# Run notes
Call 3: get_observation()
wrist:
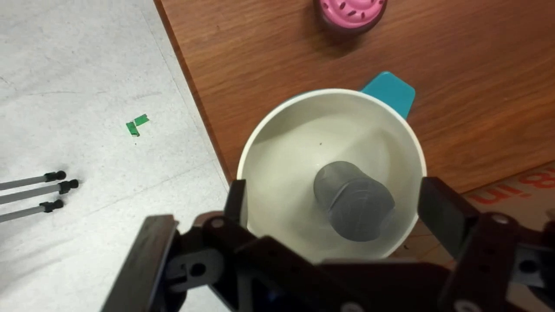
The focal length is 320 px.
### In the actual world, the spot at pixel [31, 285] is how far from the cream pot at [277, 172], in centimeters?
118.8 cm

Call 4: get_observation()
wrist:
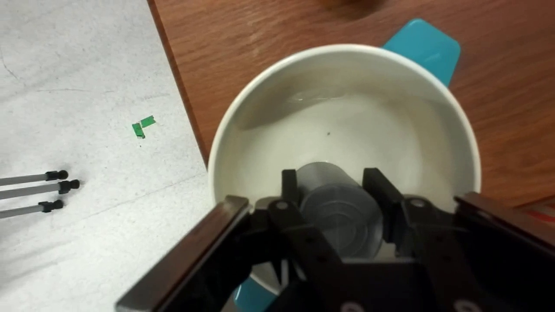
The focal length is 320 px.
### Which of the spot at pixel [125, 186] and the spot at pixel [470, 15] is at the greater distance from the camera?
The spot at pixel [125, 186]

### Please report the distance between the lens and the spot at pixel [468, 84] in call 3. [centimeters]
25.9 cm

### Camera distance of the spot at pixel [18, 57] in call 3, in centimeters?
93.3 cm

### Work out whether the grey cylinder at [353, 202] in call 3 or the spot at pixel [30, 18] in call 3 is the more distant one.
The spot at pixel [30, 18] in call 3

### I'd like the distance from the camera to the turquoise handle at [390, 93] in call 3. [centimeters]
20.0 cm

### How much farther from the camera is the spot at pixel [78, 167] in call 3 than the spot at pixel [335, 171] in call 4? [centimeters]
82.3 cm

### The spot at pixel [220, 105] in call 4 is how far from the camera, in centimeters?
20.2 cm

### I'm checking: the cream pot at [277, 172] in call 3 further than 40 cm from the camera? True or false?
False

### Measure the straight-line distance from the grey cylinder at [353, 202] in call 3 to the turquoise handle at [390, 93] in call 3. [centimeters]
7.2 cm

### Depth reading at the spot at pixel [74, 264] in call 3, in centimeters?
103.2 cm

